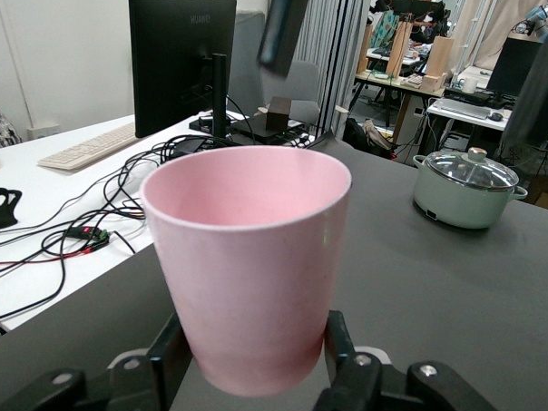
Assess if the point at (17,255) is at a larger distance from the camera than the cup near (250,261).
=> yes
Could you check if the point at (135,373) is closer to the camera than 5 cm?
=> no
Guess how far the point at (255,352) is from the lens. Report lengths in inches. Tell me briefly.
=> From the viewpoint of this photo, the point at (255,352) is 4.5 in away.
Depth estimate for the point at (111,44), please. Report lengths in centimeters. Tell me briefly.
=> Relative to the camera, the point at (111,44) sits at a depth of 233.5 cm.
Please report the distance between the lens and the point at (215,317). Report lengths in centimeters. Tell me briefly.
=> From where the picture was taken, the point at (215,317) is about 10.7 cm away.
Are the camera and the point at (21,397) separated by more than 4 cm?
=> yes
